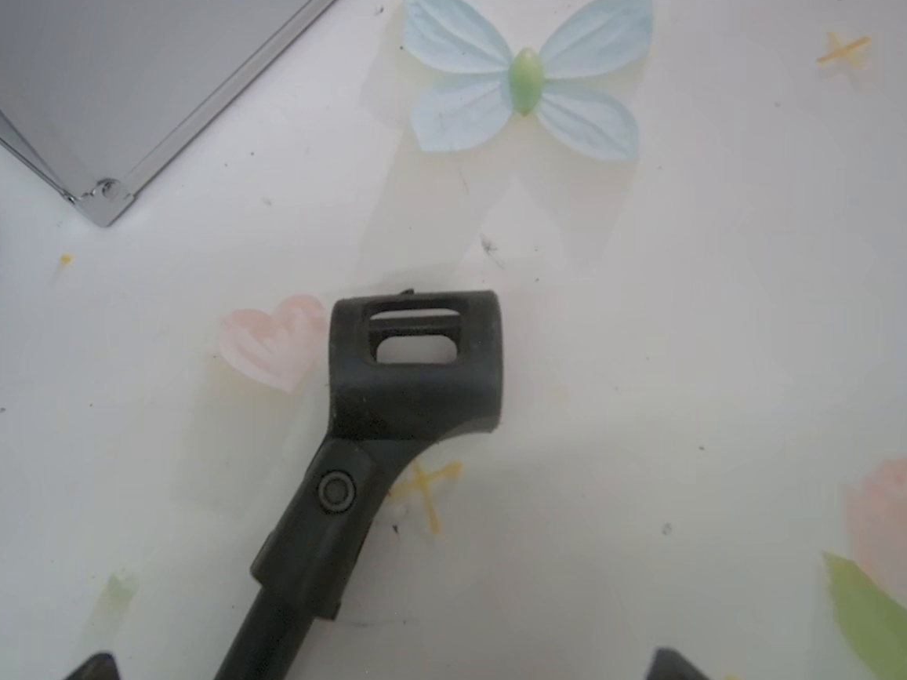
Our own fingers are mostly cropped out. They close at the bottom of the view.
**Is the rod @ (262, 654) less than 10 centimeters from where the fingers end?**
yes

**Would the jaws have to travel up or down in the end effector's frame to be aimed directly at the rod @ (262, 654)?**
down

